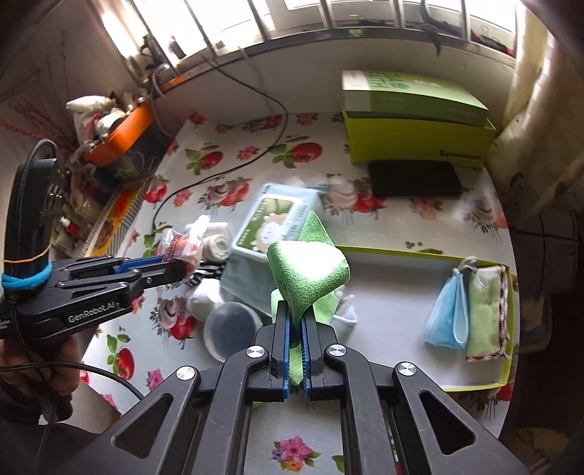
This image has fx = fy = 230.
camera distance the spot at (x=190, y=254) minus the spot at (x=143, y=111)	-299 millimetres.
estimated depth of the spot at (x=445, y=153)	303 millimetres.
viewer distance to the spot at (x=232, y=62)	383 millimetres.
